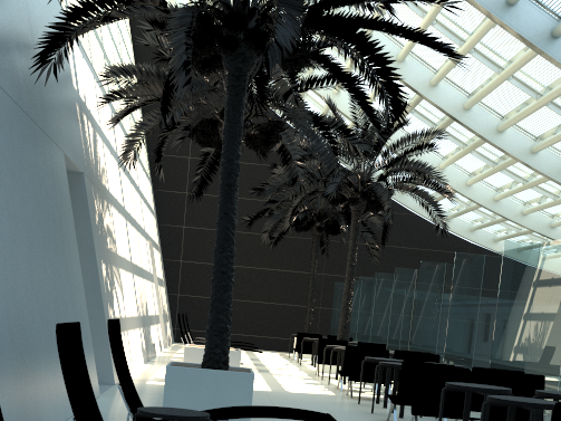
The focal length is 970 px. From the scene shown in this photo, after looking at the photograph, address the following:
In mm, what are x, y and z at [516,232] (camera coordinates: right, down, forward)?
(7927, 790, 33504)

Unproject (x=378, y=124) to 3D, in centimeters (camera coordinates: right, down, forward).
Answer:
(125, -105, 1301)

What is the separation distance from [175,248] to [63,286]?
2466cm

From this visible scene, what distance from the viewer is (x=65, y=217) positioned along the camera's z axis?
1250 centimetres

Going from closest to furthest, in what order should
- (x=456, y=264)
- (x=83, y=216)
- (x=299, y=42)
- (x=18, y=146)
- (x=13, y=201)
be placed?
1. (x=13, y=201)
2. (x=18, y=146)
3. (x=299, y=42)
4. (x=83, y=216)
5. (x=456, y=264)

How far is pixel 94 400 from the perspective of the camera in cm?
625

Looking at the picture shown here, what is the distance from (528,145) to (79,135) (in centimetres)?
1242

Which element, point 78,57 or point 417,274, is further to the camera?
point 417,274

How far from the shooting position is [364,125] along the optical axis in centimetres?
2402

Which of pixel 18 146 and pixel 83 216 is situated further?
pixel 83 216

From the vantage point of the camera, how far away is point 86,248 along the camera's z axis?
1517 centimetres

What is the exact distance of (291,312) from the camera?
36027 mm

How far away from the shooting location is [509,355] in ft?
45.3

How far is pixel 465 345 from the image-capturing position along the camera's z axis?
1666 cm

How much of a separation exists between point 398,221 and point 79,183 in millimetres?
22616

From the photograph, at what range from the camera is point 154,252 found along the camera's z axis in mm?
31294

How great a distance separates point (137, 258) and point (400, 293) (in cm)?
639

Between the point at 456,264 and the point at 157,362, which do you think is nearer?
the point at 456,264

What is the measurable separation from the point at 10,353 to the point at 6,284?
0.64m

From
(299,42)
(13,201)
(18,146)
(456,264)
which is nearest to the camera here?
(13,201)

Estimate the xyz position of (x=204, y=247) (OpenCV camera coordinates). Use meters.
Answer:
(-2.77, 1.34, 36.06)

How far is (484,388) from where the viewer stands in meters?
9.81

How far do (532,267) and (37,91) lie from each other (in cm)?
707
